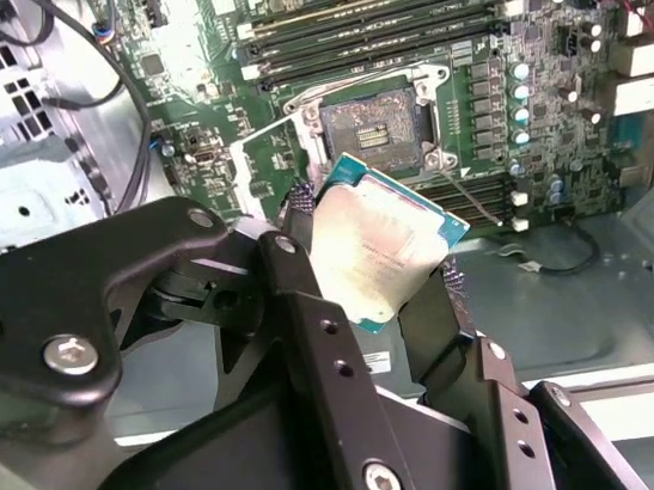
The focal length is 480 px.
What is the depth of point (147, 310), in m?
0.099
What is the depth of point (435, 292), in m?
0.144
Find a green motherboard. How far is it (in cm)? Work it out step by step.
Position in the image: (494, 98)
Opposite edges: (151, 115), (646, 115)
Apparent span = 646 - 151 = 495 px
Physical span ≈ 30.4 cm
Distance = focal length · physical span / apparent span = 480 · 30.4 / 495 = 29.5 cm
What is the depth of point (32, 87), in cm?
29.9
